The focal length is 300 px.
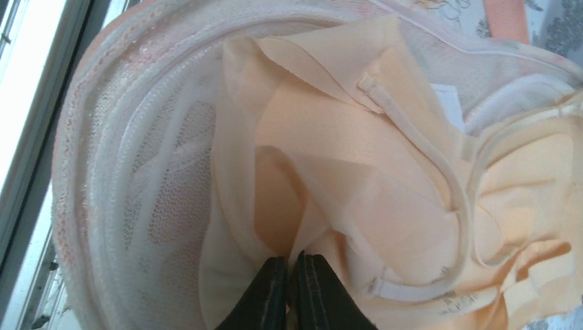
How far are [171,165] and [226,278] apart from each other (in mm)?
44

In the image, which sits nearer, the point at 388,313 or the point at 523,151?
the point at 388,313

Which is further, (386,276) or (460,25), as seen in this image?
(460,25)

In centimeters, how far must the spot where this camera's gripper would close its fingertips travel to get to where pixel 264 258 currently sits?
1.6

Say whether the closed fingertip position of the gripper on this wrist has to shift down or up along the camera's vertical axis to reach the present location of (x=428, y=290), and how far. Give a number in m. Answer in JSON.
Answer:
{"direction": "down", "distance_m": 0.024}

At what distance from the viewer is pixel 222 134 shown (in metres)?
0.107

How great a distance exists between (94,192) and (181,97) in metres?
0.040

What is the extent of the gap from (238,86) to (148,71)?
30 mm

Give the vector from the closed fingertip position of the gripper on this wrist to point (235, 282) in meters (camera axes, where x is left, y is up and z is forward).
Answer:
(0.022, -0.007, 0.010)

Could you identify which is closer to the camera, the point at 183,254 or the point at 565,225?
the point at 183,254

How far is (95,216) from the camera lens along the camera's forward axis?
89 mm

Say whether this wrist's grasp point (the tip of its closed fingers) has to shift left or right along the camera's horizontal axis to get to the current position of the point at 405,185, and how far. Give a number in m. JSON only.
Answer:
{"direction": "right", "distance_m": 0.048}

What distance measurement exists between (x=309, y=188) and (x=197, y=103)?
0.051m

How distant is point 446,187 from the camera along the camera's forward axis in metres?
0.146

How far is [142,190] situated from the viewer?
0.098 metres

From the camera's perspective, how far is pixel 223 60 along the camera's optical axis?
0.346 ft

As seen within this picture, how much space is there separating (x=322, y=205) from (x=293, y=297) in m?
0.042

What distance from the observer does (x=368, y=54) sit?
0.124 metres

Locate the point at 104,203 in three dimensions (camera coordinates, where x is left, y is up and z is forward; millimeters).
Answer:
(58, -11, 91)

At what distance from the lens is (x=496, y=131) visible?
17.2 cm

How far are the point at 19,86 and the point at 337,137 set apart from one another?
4.15 inches

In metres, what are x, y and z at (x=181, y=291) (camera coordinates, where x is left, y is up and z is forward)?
(0.040, -0.044, 0.105)

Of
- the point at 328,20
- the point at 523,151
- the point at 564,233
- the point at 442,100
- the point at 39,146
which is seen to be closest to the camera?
the point at 39,146

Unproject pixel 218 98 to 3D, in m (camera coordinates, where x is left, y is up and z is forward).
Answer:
(0.027, 0.025, 0.107)

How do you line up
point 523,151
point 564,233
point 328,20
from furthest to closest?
1. point 564,233
2. point 523,151
3. point 328,20

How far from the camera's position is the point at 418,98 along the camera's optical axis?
0.138 metres

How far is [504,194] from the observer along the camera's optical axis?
6.87 inches
